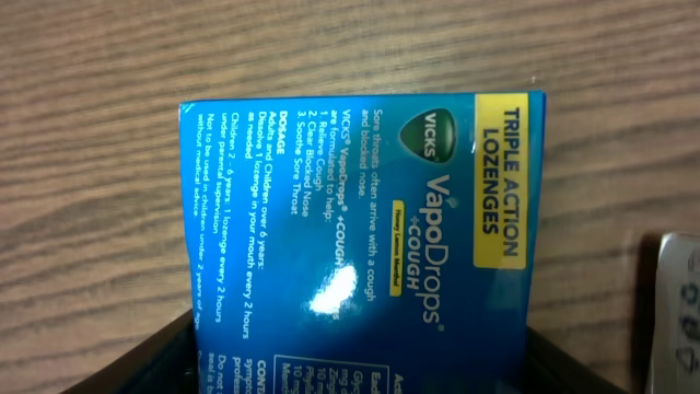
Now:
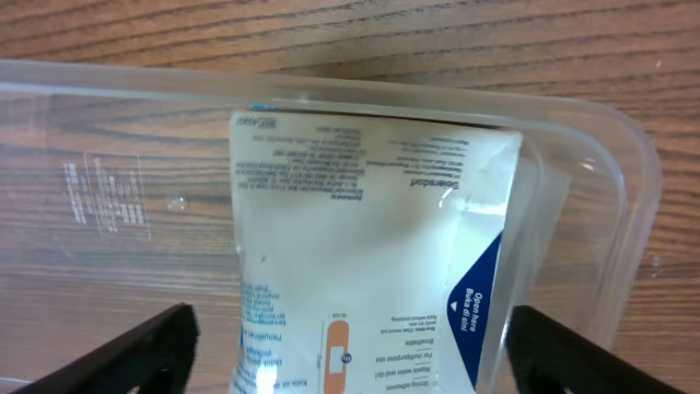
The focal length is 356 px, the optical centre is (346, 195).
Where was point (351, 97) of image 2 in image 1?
out of view
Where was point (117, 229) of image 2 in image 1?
out of view
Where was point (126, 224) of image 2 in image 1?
out of view
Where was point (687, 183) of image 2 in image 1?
out of view
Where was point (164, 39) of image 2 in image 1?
out of view
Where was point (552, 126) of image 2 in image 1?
out of view
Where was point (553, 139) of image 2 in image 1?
out of view
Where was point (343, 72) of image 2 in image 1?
out of view
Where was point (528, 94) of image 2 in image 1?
out of view
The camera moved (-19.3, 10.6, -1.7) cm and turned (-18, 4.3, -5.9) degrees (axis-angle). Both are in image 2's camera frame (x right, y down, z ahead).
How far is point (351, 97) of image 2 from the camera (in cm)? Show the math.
Same point in image 1: out of view, so can't triangulate
Estimated depth ≈ 16.6 cm
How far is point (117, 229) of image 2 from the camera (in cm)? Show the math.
Same point in image 1: out of view, so can't triangulate
Estimated depth ≈ 19.8 cm
